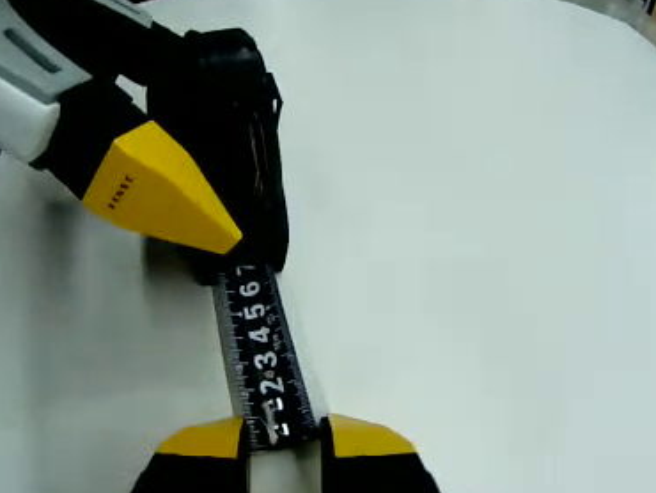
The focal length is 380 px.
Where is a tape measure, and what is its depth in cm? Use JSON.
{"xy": [259, 357], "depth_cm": 12.7}
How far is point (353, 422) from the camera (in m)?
0.099
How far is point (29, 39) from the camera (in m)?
0.086
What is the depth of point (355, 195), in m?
0.187
